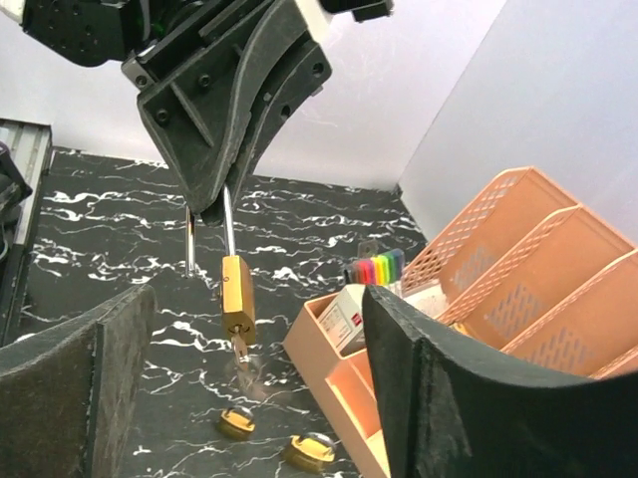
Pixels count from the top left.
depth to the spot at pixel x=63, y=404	81 millimetres
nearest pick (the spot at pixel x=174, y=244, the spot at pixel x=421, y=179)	The spot at pixel x=174, y=244
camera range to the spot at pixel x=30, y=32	289 millimetres
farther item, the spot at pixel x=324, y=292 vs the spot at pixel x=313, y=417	The spot at pixel x=324, y=292
